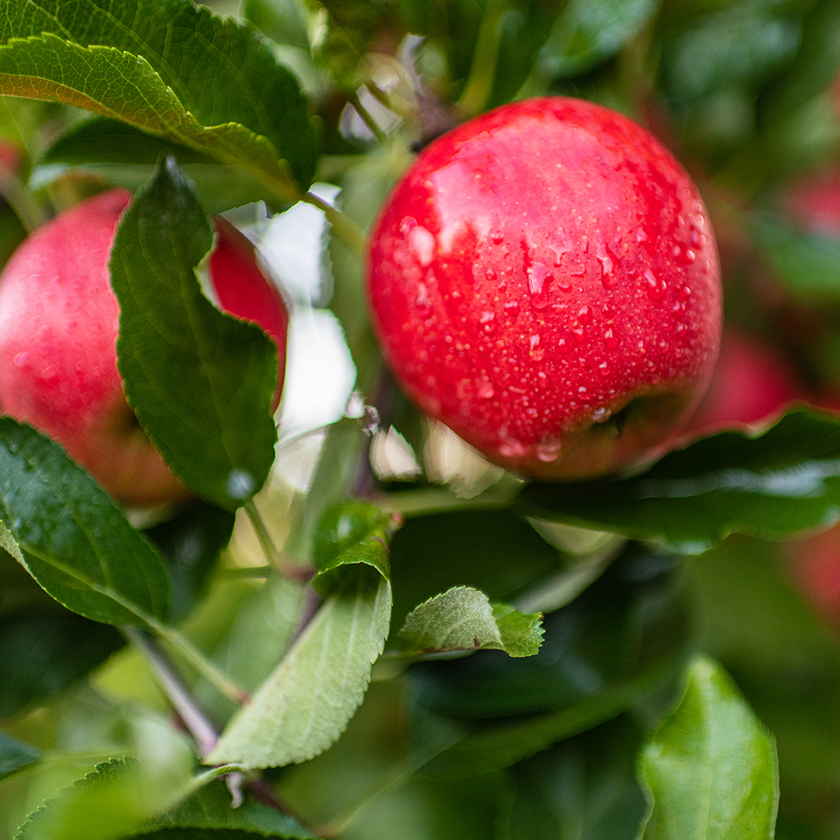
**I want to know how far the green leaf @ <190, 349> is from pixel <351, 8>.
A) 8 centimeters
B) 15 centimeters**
A)

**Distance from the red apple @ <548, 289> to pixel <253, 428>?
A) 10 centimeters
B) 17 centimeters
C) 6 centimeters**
C)

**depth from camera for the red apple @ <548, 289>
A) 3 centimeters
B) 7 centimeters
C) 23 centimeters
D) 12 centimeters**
C)

